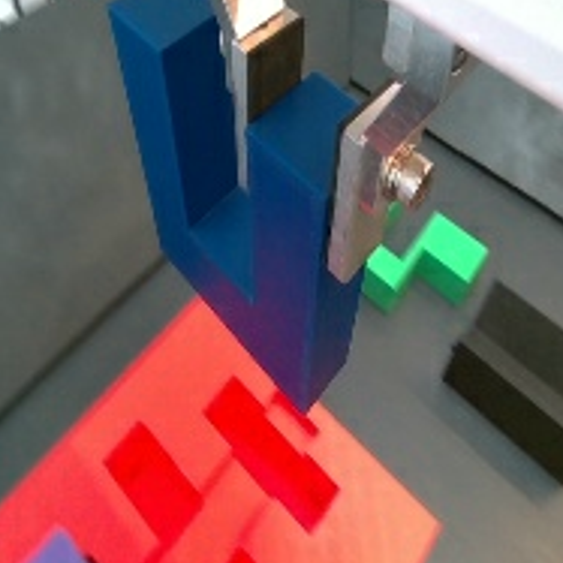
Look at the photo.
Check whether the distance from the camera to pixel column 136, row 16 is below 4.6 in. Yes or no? no
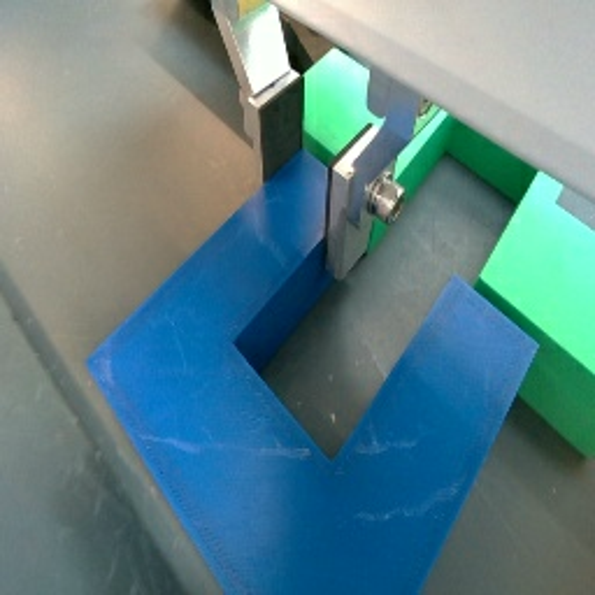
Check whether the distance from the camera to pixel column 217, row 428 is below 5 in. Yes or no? yes
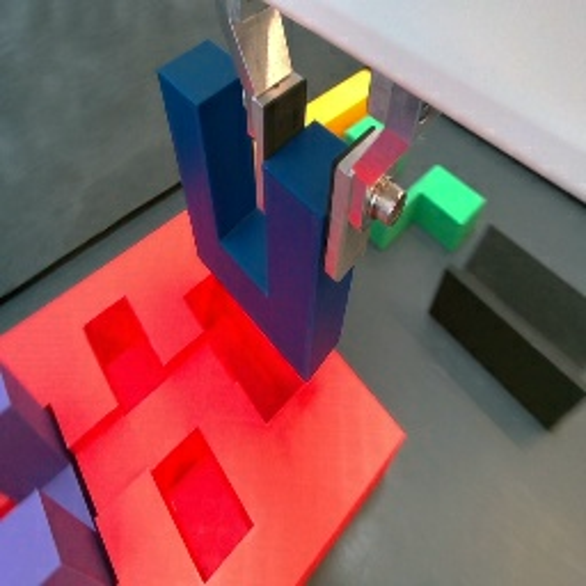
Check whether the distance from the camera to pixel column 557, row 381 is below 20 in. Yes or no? yes
